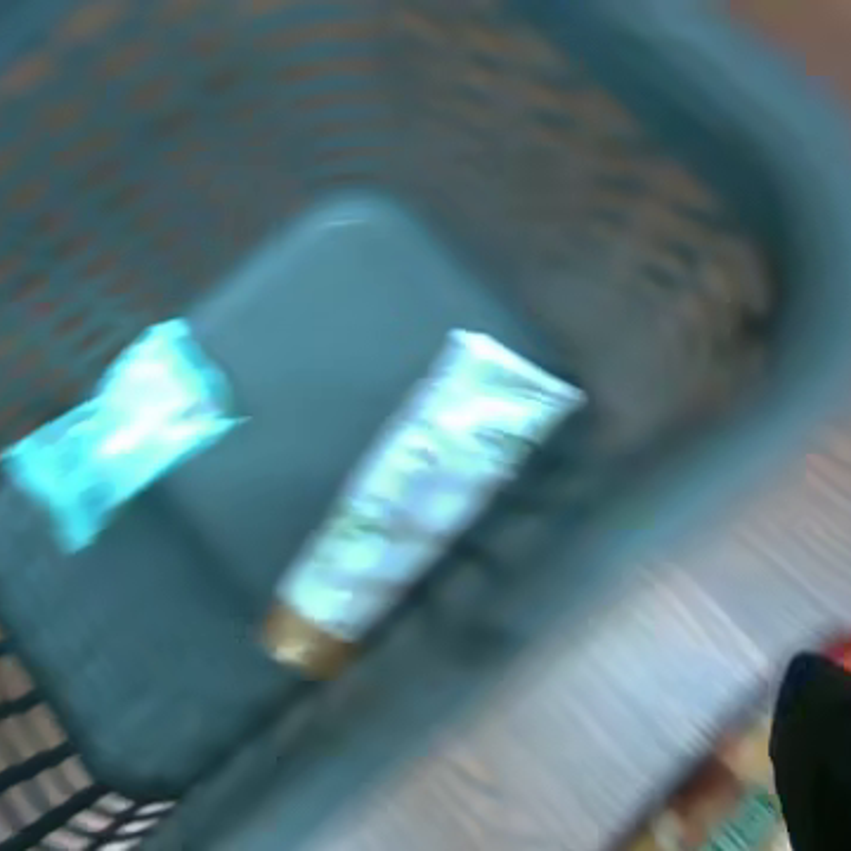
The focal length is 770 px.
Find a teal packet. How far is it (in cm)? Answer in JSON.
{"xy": [121, 431], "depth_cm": 46.0}
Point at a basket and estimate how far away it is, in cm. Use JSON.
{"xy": [731, 213], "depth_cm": 23.4}
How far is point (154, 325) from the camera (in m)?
0.473
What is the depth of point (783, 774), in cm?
8.5
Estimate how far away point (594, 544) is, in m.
0.188
